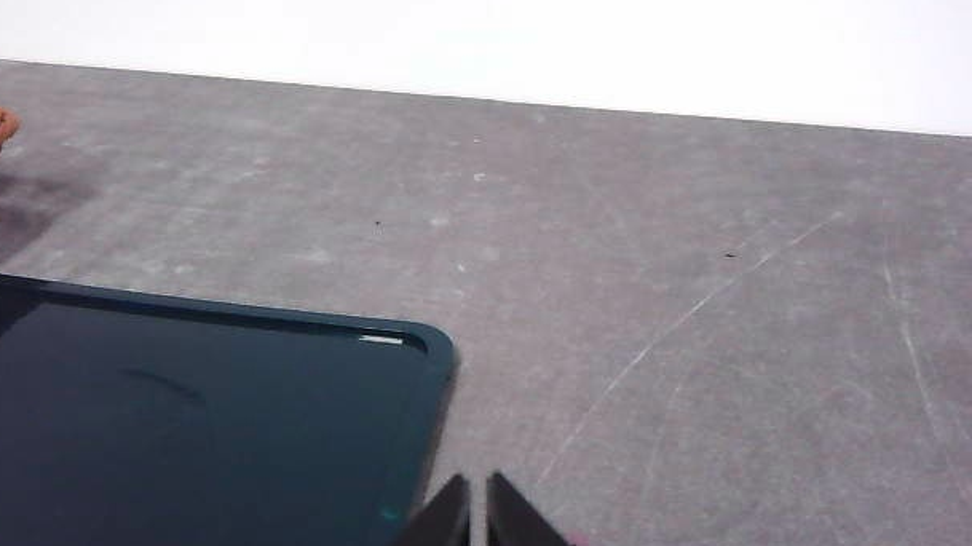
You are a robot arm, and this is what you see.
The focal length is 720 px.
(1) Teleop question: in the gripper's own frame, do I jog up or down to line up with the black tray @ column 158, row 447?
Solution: down
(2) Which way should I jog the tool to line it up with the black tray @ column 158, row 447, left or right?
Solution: left
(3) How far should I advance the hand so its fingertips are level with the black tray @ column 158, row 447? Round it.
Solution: around 14 centimetres
